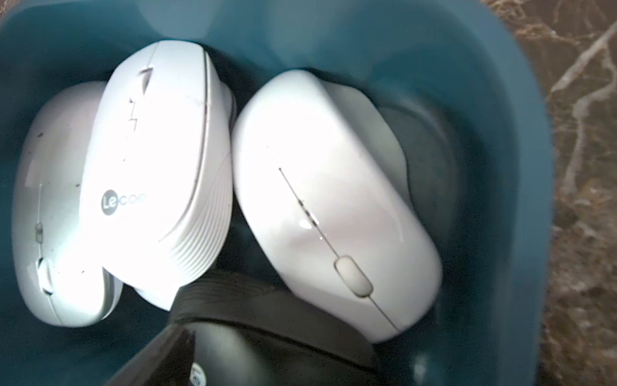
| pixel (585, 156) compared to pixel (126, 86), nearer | pixel (585, 156) |
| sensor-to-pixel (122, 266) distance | 125 mm |
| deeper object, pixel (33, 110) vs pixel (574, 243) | pixel (33, 110) |
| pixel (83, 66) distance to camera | 169 mm |
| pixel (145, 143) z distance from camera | 123 mm |
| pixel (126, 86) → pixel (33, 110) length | 76 mm |
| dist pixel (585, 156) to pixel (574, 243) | 29 mm |
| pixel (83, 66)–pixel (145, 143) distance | 85 mm |
